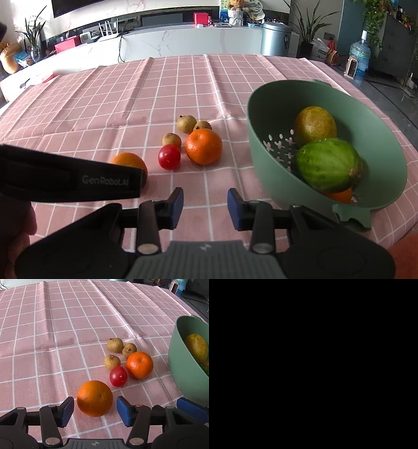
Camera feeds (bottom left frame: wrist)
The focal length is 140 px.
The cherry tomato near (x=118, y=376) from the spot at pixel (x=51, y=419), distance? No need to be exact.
Approximately 13 cm
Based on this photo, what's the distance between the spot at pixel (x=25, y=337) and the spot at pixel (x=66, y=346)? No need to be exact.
Approximately 8 cm
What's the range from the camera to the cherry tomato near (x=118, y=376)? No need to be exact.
Approximately 19 cm
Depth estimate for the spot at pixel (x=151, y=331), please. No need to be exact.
Approximately 32 cm
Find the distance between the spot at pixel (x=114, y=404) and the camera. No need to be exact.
Approximately 19 cm
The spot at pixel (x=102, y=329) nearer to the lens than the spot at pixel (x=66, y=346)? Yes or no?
No
